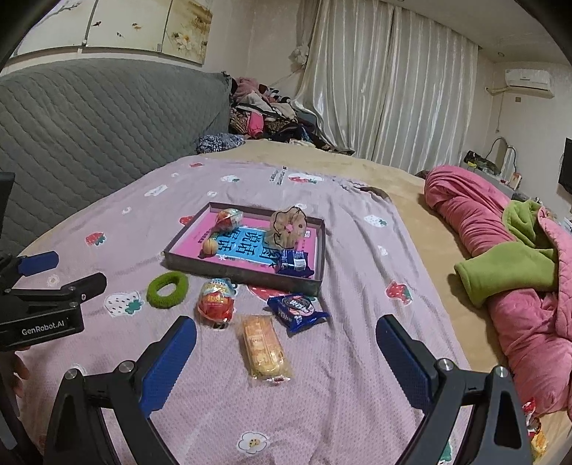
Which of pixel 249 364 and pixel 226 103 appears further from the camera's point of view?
pixel 226 103

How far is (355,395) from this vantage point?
221 mm

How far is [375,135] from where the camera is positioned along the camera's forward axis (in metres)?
2.442

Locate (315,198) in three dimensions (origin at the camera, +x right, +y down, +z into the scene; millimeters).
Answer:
(96, -112, 728)

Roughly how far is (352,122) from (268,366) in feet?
9.058

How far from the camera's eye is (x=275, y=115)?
1909 mm

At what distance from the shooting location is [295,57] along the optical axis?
7.122 feet

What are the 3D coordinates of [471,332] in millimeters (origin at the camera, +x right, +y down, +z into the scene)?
(384, 195, 317)

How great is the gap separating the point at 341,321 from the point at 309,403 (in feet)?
0.480

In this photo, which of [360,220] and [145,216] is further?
[360,220]

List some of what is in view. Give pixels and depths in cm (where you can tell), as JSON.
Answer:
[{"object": "clear wrapper", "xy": [264, 349]}, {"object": "pink blanket", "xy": [529, 345]}, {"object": "blue cookie pack", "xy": [297, 312], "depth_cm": 31.4}]

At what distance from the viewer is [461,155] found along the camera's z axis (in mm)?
2312

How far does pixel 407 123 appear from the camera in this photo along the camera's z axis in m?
2.294

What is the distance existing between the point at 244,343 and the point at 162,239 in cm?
32.4

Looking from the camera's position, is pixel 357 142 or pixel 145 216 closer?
pixel 145 216

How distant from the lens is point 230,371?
235 mm

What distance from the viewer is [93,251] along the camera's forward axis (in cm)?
37.7

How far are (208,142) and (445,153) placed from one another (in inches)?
112.87
